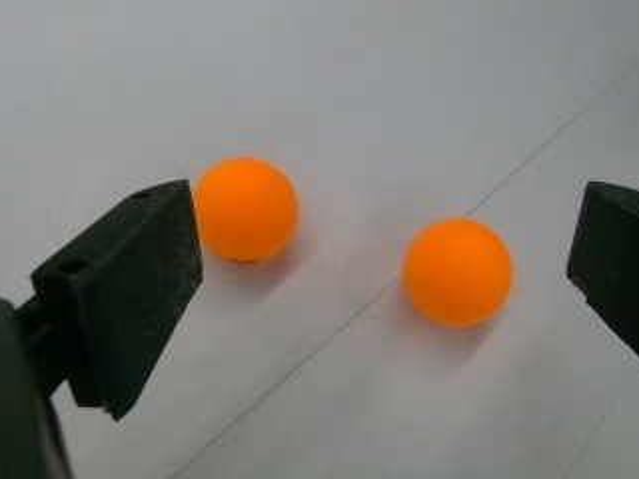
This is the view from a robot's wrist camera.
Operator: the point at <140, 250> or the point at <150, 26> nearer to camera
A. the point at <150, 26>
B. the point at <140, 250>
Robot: B
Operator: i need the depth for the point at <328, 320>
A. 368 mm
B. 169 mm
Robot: B
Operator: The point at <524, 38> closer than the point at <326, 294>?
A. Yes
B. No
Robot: B
